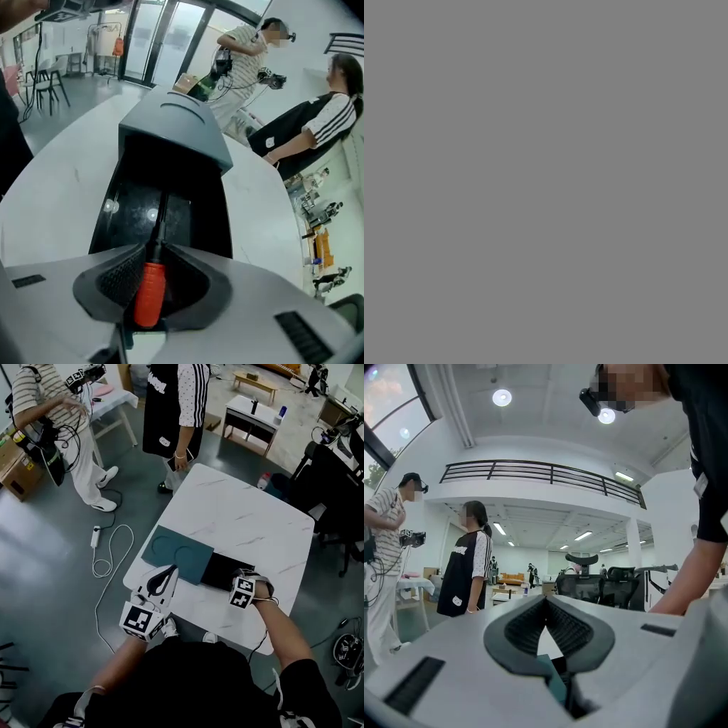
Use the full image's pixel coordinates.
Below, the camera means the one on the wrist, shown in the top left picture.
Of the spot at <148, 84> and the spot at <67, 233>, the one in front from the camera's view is the spot at <67, 233>.
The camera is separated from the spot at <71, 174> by 15.9cm.
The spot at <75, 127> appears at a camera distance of 21.0cm.
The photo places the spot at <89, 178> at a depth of 17.3cm.
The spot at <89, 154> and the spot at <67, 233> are 16.3cm apart.
